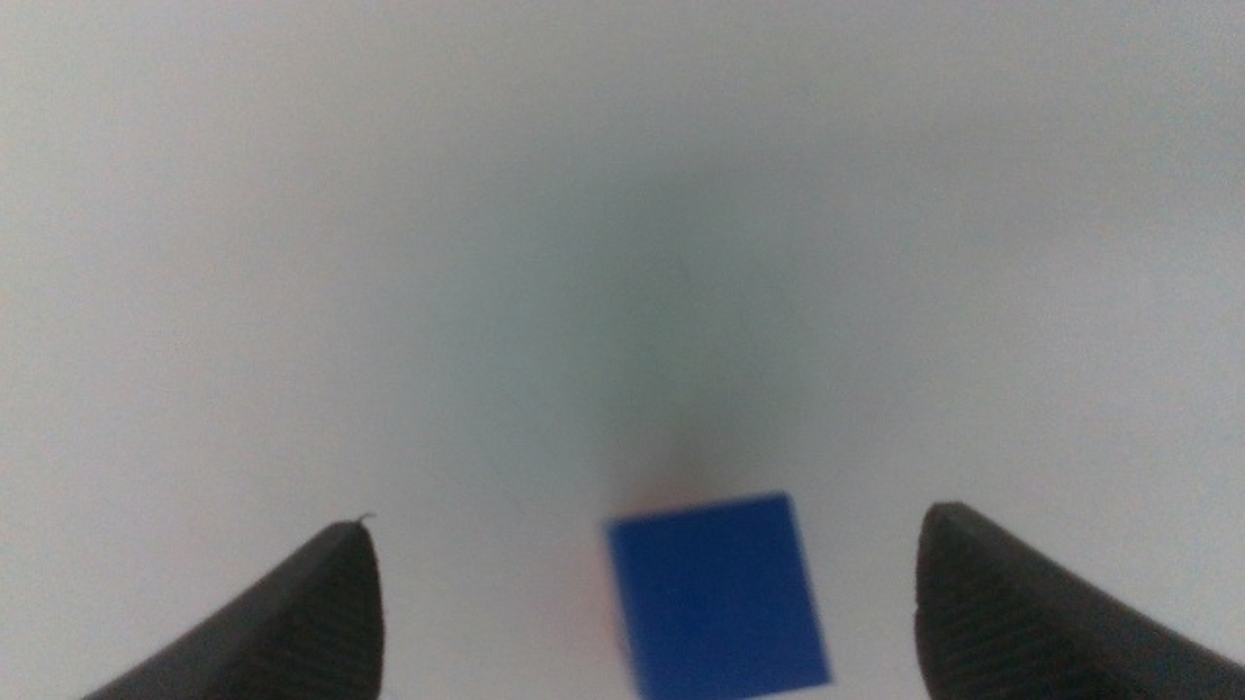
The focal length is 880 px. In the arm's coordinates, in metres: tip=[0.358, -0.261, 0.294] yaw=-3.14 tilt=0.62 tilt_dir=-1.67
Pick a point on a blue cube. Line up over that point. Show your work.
Blue cube: at (732, 555)
Where the gripper would land: (601, 567)
Offset right in the image ≈ 0.033 m
Offset up in the image ≈ 0.002 m
Image right, in the arm's axes = (cos(yaw), sin(yaw)) = (cos(-3.14), sin(-3.14)) = (-1.000, -0.002)
Image up, in the arm's axes = (-sin(yaw), cos(yaw)) = (0.002, -1.000)
Move = offset right × image right + offset up × image up = 0.033 × (-1.000, -0.002) + 0.002 × (0.002, -1.000) = (-0.033, -0.002) m
Goal = tip + move = (0.358, -0.261) + (-0.033, -0.002) = (0.325, -0.263) m
Length of the move = √((-0.033)² + (-0.002)²) = 0.033 m
Lined up already (within 0.02 m)? 0.033 ≥ 0.02, so no
